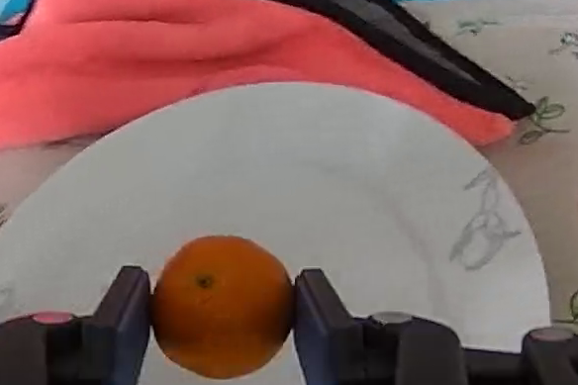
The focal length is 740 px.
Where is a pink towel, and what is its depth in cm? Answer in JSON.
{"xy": [104, 51], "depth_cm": 32.3}
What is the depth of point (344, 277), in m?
0.23
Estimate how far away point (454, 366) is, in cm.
8.3
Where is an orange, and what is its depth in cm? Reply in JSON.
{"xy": [225, 297], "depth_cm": 13.4}
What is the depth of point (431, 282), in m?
0.21
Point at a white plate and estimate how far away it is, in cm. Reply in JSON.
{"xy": [351, 186], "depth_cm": 25.2}
